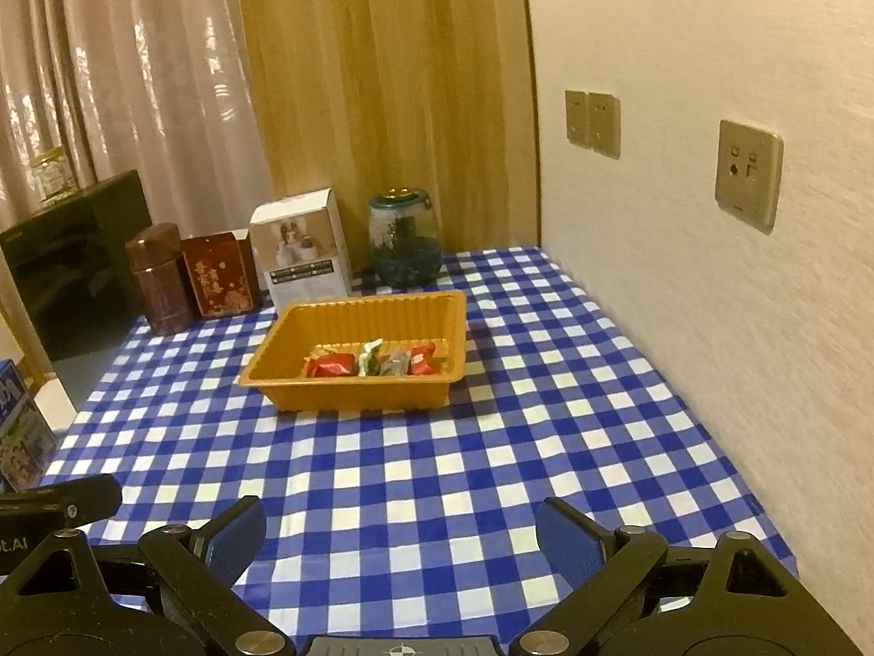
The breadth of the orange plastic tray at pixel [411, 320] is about 28 centimetres.
